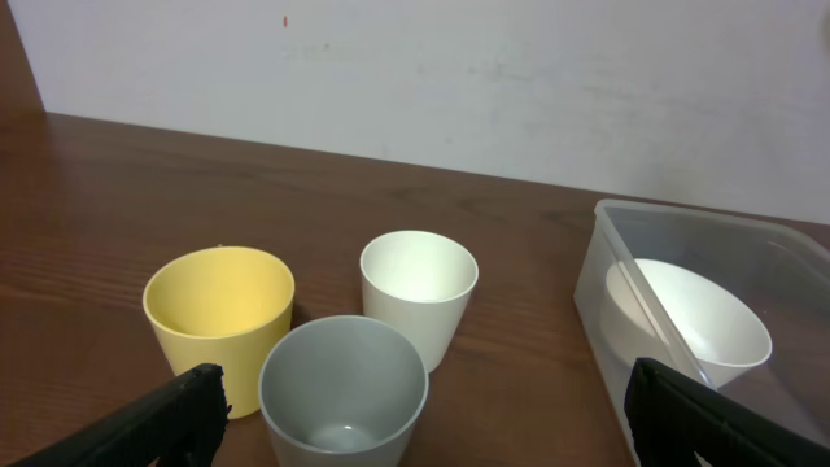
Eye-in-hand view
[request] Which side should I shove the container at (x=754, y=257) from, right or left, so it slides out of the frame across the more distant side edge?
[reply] right
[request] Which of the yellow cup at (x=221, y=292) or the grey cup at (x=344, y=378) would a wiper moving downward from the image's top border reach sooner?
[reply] the yellow cup
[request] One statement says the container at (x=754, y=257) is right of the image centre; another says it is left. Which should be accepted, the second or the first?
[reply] the first
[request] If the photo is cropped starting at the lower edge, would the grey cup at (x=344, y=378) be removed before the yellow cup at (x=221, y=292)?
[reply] yes
